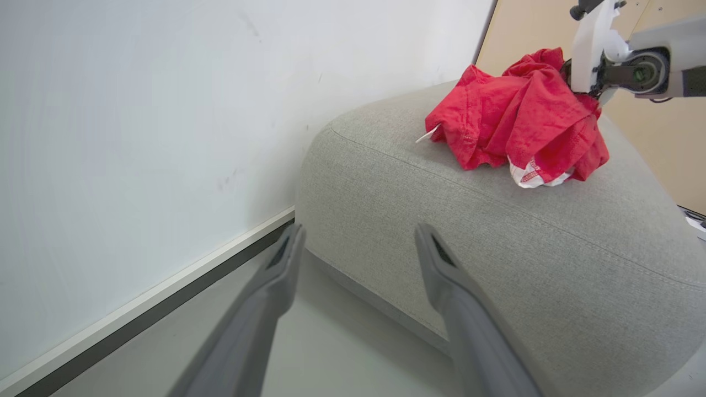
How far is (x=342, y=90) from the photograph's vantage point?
0.628m

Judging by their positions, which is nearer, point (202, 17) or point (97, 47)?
point (97, 47)

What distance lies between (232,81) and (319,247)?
295mm

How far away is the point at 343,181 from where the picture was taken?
39.8 cm

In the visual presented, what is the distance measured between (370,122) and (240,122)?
0.698ft

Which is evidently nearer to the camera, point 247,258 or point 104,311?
point 104,311

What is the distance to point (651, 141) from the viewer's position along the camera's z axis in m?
1.139

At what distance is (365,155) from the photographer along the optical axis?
15.18 inches

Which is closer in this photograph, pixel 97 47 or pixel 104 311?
pixel 97 47

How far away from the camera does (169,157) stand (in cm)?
36.6

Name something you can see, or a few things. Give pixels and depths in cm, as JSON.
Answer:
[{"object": "dark baseboard", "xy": [169, 304], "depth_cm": 45.8}, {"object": "tan panel", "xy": [650, 138], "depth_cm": 113.4}, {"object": "plain white wall", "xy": [138, 138], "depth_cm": 32.4}]

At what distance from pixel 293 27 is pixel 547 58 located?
0.381 metres

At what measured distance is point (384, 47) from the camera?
0.688m

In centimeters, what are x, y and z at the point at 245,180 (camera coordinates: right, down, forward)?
(-20.1, -5.4, 50.1)

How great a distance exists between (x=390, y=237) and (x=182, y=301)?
0.400 meters

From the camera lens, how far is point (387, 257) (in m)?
0.391

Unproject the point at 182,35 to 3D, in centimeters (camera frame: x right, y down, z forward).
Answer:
(-20.8, -21.3, 31.7)

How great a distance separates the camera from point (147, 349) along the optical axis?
0.424 meters
